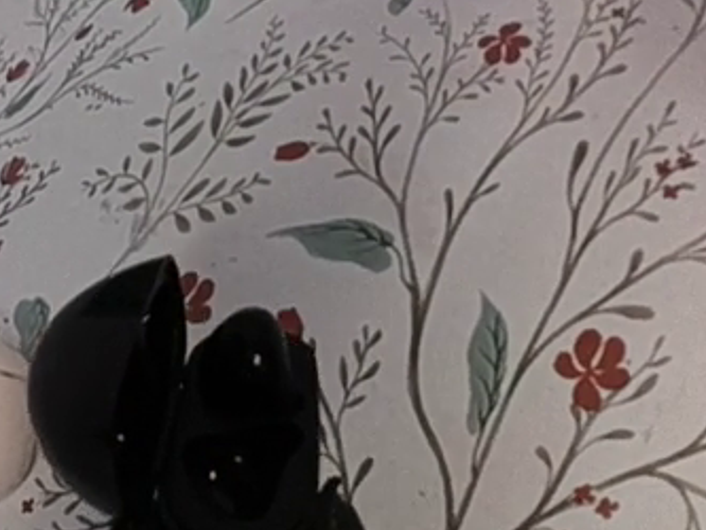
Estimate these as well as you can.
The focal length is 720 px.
(1) Let me know the depth of pixel (333,210).
Solution: Around 17 cm.
(2) How far from the camera would you say pixel (227,83) is?
Solution: Around 21 cm.
(3) What's the distance to pixel (215,478) from the camera position?
Solution: Around 9 cm.
(4) Say the depth of pixel (232,68).
Solution: Around 21 cm.
